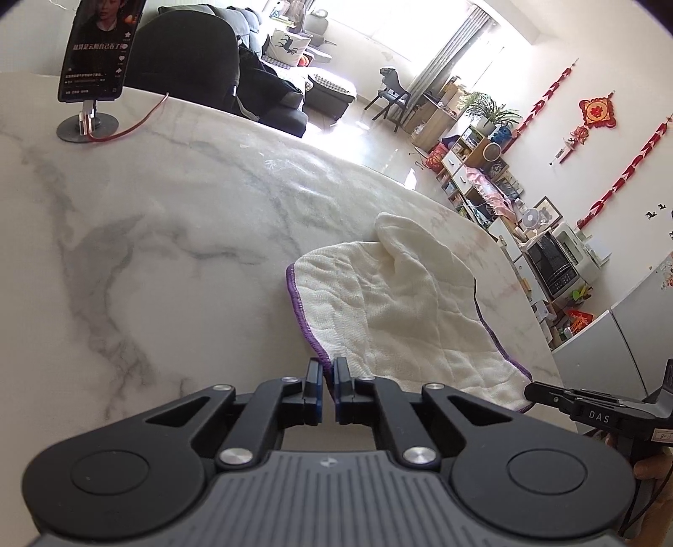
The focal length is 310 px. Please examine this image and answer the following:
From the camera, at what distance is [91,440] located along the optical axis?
2.04 inches

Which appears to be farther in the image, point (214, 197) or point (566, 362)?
point (566, 362)

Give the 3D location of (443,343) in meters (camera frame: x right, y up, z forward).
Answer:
(0.116, -0.055, 0.299)

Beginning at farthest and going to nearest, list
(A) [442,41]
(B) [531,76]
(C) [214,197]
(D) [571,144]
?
(A) [442,41] > (B) [531,76] > (D) [571,144] > (C) [214,197]

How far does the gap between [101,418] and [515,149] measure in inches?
143.00

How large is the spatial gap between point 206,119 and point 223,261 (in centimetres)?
27.3

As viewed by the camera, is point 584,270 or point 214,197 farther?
point 584,270

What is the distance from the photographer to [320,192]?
15.00 inches

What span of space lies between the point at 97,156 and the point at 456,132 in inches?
163.96

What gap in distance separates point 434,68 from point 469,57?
0.606 metres

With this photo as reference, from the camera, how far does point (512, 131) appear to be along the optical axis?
2.656m

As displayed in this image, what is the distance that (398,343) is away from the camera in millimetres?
271

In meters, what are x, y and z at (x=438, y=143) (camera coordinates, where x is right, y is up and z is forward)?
(1.439, 1.911, 3.594)

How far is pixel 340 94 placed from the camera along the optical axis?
2.708m

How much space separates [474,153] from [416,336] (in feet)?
10.954

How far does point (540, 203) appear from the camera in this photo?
7.450 ft

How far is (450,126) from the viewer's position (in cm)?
369.9

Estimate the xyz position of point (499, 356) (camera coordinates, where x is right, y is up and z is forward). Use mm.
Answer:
(200, -77, 320)

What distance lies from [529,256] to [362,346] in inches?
93.21

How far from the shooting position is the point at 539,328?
47.9cm

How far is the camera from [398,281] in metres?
0.309

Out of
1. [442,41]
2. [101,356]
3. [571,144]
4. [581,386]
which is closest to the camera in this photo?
[101,356]
